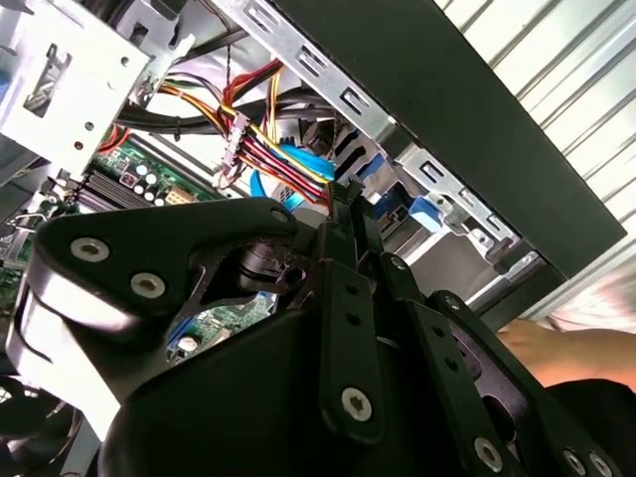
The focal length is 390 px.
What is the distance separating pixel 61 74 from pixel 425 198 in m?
0.16

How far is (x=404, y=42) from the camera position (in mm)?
136

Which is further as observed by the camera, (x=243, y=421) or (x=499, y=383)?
(x=499, y=383)

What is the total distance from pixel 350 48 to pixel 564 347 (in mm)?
489

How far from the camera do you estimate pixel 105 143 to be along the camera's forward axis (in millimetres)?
280

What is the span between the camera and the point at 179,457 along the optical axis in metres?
0.05

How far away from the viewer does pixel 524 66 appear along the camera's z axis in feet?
1.04

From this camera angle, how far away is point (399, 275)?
0.12 m

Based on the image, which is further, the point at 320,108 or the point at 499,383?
the point at 320,108

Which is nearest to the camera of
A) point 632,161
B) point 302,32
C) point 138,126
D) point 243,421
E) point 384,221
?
point 243,421

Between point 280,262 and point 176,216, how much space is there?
0.111 feet

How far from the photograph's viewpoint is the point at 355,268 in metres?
0.11

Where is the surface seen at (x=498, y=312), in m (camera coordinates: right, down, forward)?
(0.099, 0.041, 0.213)

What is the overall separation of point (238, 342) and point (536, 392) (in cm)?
7.4

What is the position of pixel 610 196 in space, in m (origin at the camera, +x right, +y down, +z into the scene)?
(0.294, -0.040, 0.390)

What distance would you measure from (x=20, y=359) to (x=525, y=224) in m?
0.19

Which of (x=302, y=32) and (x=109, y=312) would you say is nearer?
(x=109, y=312)

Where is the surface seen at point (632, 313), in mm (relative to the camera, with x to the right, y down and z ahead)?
(402, 98, 495)

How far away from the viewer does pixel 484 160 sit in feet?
0.54

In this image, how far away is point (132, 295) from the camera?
0.07 meters

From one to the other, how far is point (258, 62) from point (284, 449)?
28.1 centimetres

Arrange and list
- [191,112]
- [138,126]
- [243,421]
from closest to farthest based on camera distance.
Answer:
[243,421] < [138,126] < [191,112]

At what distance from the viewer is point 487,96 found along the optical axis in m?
0.15
